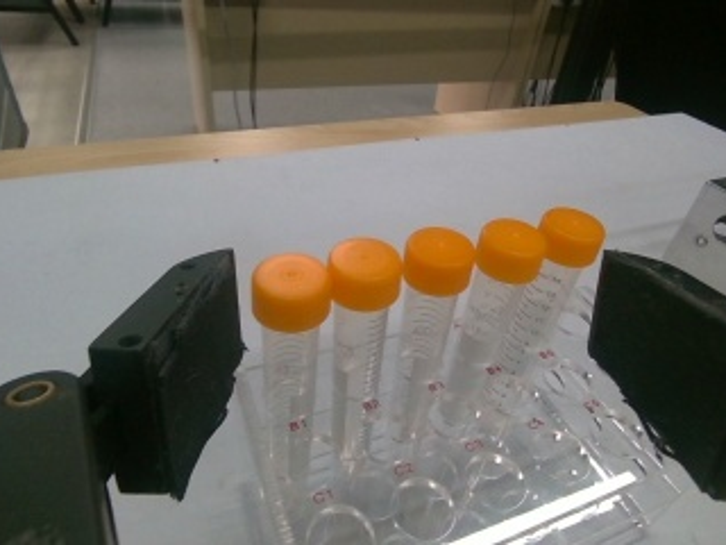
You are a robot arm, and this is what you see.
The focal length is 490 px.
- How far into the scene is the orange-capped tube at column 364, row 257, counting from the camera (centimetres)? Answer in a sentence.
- The camera is separated from the orange-capped tube at column 364, row 257 by 13.7 centimetres.
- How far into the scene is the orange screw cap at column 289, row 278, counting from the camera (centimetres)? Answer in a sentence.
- The camera is separated from the orange screw cap at column 289, row 278 by 12.7 centimetres.
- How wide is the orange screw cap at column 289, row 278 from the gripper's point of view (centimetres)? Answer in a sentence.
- To fit around the orange screw cap at column 289, row 278, the fingers should spread 1.9 centimetres.
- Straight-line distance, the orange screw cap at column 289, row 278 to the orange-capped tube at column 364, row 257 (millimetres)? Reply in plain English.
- Straight-line distance, the orange screw cap at column 289, row 278 to the orange-capped tube at column 364, row 257: 22 millimetres.
